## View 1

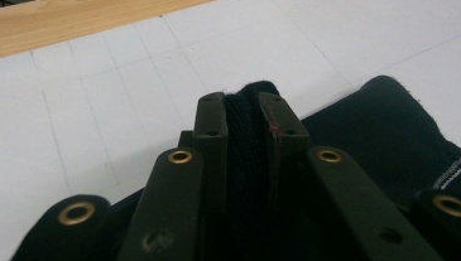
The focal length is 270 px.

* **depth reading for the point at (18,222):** 16.7 cm.
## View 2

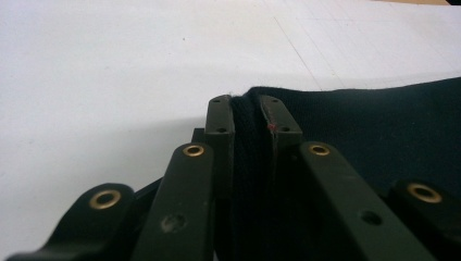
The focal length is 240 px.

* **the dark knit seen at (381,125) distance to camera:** 20.0 cm.
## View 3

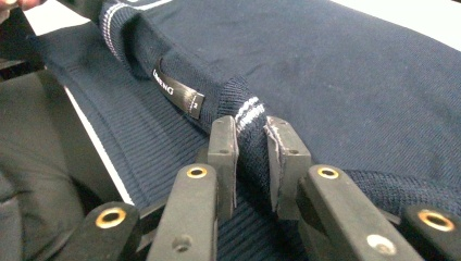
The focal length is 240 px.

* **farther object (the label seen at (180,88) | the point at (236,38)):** The point at (236,38).
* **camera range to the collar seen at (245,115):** 11.6 cm.
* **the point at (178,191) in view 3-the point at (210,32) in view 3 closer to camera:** The point at (178,191) in view 3.
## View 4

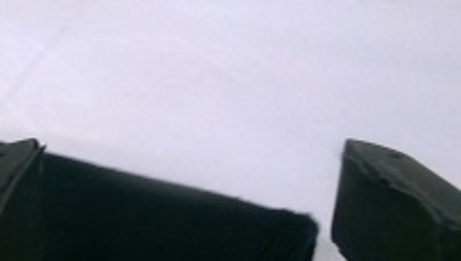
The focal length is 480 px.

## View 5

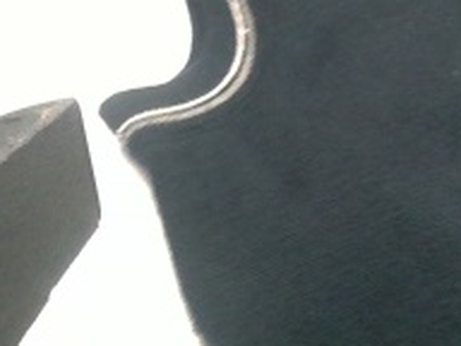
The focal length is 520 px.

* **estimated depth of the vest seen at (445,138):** 18.5 cm.
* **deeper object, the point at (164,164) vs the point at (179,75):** The point at (179,75).
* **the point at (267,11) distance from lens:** 23.8 cm.
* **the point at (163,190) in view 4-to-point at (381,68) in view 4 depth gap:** 7.3 cm.
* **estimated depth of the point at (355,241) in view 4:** 9.9 cm.
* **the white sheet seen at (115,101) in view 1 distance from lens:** 21.8 cm.
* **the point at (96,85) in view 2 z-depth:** 15.2 cm.
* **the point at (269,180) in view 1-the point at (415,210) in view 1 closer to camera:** The point at (415,210) in view 1.
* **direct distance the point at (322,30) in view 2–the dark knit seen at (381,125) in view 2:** 13.4 cm.
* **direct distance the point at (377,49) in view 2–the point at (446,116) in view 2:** 10.6 cm.
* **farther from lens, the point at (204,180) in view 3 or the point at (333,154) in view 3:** The point at (333,154) in view 3.
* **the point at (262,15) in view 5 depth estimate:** 23.6 cm.
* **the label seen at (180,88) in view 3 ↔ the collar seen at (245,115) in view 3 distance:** 6.5 cm.
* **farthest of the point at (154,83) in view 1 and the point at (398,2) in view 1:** The point at (398,2) in view 1.
